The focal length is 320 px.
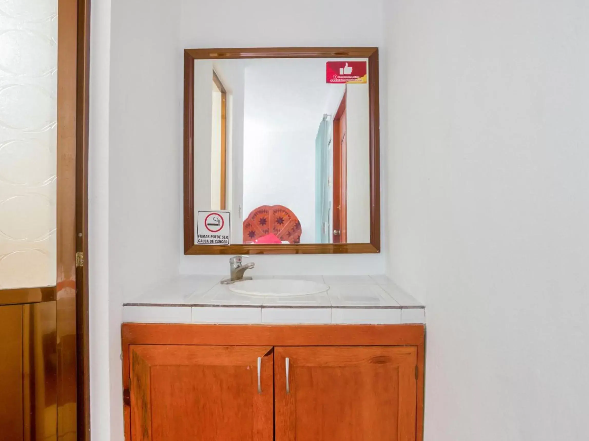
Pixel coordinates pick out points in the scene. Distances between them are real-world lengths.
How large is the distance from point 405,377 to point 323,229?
0.74 meters

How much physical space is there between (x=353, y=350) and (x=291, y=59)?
1.34 metres

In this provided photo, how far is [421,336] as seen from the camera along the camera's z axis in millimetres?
1083

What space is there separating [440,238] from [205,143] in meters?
1.17

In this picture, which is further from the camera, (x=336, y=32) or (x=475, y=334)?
(x=336, y=32)

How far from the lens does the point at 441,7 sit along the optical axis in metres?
0.92

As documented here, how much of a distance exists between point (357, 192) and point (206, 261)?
2.72 feet

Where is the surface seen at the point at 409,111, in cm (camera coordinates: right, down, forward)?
(44, -42, 121)

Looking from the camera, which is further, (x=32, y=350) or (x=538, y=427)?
(x=32, y=350)

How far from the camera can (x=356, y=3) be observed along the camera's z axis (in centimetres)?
158

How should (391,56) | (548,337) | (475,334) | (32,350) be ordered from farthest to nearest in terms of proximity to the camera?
(391,56), (32,350), (475,334), (548,337)

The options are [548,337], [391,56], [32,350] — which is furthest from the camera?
[391,56]

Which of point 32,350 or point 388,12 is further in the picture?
point 388,12

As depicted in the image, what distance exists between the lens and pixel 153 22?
131 centimetres

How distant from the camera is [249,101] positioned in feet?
5.18

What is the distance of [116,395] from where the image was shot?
1.06 m

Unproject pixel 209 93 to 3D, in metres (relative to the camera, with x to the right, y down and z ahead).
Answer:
(-0.42, -0.63, 1.59)

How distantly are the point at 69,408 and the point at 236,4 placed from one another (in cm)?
179

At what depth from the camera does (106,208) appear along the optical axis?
1.01 m

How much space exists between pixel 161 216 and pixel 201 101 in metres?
0.61

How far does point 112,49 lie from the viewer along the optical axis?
1018mm

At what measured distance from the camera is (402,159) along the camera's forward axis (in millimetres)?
1322

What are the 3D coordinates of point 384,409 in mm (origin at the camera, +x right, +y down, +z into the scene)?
(303, 637, 1083)
